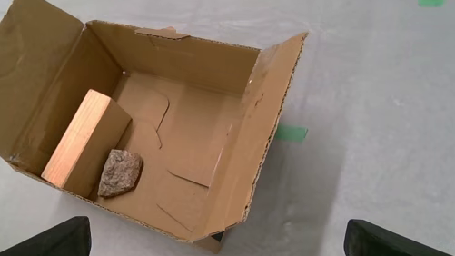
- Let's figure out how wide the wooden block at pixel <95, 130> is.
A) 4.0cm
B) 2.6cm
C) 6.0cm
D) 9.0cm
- C
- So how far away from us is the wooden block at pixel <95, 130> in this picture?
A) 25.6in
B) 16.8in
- B
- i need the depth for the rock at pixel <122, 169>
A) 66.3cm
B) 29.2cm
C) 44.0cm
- C
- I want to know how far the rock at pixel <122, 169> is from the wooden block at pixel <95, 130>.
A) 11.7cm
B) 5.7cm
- B
